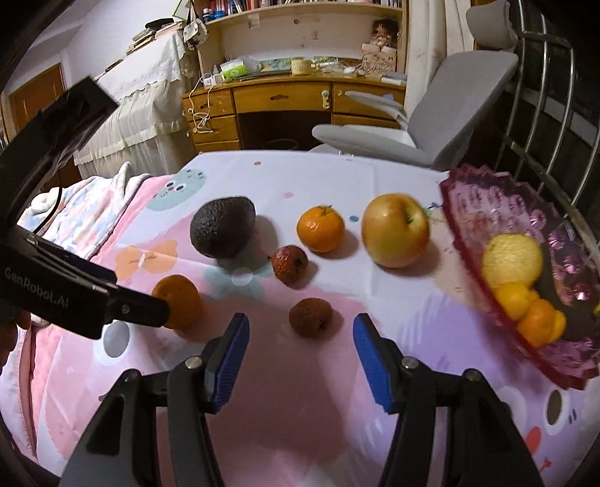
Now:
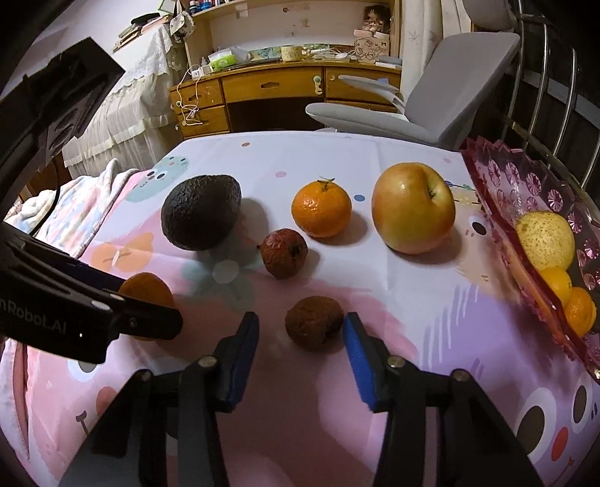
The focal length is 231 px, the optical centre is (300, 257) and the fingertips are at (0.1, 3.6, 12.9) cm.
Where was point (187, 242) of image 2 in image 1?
[213, 253]
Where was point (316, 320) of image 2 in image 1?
[311, 314]
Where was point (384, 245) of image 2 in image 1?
[370, 259]
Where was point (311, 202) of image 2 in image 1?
[312, 224]
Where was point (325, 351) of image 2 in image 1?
[318, 339]
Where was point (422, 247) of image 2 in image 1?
[400, 263]
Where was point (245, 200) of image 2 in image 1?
[258, 217]
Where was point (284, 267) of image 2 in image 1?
[290, 275]
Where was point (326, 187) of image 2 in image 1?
[325, 212]
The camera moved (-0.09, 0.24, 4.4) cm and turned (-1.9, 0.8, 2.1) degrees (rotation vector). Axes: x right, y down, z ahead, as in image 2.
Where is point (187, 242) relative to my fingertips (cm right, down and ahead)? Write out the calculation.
Match in image 1: (213, 253)
Lens distortion: too large to triangulate
Depth ≈ 14.9 cm
Right of the camera ≈ -8.0 cm
Down from the camera ≈ -1.0 cm
Offset = (right, down, depth) - fingertips = (-8.0, -1.0, 14.9) - (0.1, 3.6, 12.9) = (-8.1, -4.6, 2.0) cm
Between the fingers? no
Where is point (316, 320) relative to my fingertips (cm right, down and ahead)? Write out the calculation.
Match in image 1: (311, 314)
Lens distortion: too large to triangulate
Depth ≈ 11.5 cm
Right of the camera = (x - centre x) × depth / focal length = (316 - 300) × 11.5 / 231 = 0.8 cm
Down from the camera = (y - centre y) × depth / focal length = (320 - 257) × 11.5 / 231 = 3.1 cm
Offset = (right, down, depth) - fingertips = (0.8, 3.1, 11.5) - (0.1, 3.6, 12.9) = (0.7, -0.5, -1.4) cm
Between the fingers? yes
